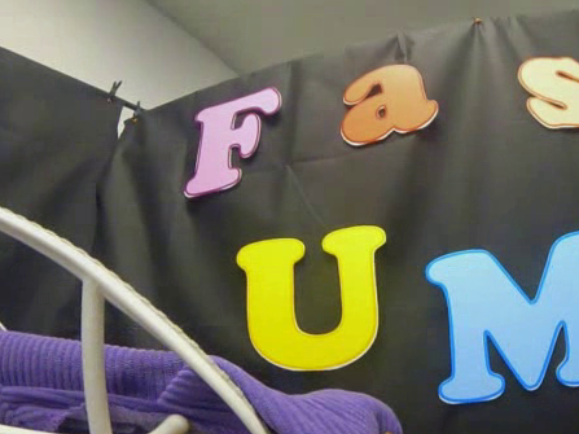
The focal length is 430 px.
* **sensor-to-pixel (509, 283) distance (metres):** 0.624
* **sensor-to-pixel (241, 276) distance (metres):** 0.908
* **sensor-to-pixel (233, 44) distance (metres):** 2.453
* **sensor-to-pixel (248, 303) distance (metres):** 0.871
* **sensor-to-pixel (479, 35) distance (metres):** 0.866
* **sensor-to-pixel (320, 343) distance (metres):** 0.758
